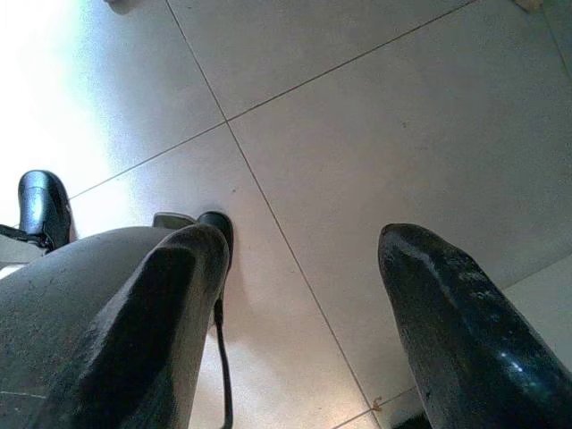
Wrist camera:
- Estimate the distance between the camera and point (309, 358). I need it in centimetres. Number only.
= 64.8
- Say the depth of point (108, 197). I need it in centimetres. Number only.
= 60.4
- Tell me the distance between the camera and point (236, 290). I need it in centimetres. Number only.
= 63.1
- How far off is point (225, 213) from whoever took this picture in centimetres? Number only.
= 61.8
- Could you estimate how far point (365, 399) is from the camera in centimetres? Number only.
= 66.0
